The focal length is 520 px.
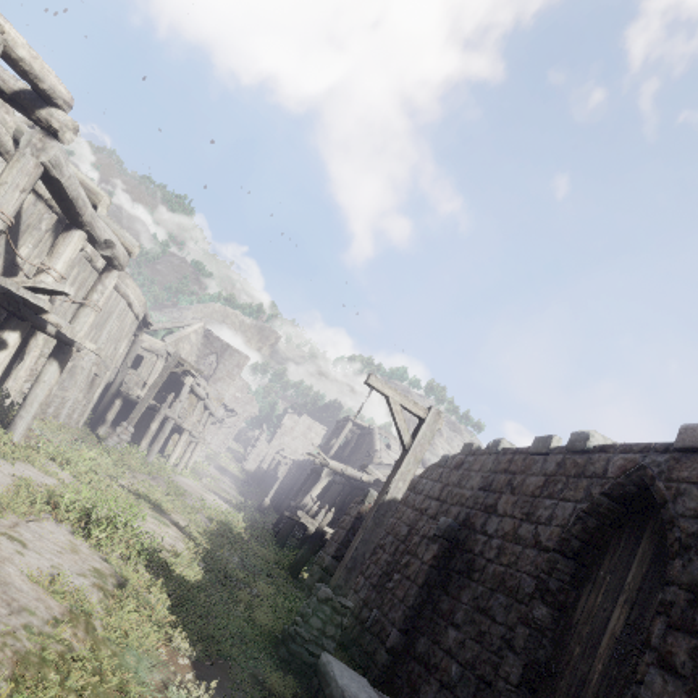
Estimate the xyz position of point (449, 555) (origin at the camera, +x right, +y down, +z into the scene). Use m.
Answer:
(1.87, 3.99, 10.03)

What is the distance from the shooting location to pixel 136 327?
21.1 meters

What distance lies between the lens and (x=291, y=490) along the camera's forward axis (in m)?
50.8

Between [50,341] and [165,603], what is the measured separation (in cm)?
1122

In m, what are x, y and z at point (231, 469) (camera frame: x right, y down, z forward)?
(-14.35, 14.64, 60.21)

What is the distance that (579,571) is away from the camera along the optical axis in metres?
7.59

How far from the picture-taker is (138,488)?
12851 millimetres

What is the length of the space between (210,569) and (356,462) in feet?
108

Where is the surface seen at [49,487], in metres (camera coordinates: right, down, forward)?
(-5.12, 2.36, 8.12)

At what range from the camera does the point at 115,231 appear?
12.0m

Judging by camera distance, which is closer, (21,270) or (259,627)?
(259,627)

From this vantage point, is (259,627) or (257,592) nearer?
(259,627)

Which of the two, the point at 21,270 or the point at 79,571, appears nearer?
the point at 79,571

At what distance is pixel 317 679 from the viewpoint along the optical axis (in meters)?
6.47

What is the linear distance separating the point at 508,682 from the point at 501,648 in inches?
19.4

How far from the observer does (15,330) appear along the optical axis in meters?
8.79

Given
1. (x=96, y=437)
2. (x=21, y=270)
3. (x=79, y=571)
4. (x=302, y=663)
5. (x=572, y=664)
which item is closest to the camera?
(x=79, y=571)

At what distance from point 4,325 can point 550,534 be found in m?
9.86

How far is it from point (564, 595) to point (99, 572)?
629 cm

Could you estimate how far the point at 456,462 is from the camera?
40.6ft

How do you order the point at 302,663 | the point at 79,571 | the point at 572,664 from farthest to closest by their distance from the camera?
the point at 302,663 > the point at 572,664 > the point at 79,571

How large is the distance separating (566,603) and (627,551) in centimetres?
112

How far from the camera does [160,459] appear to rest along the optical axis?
32.4 m
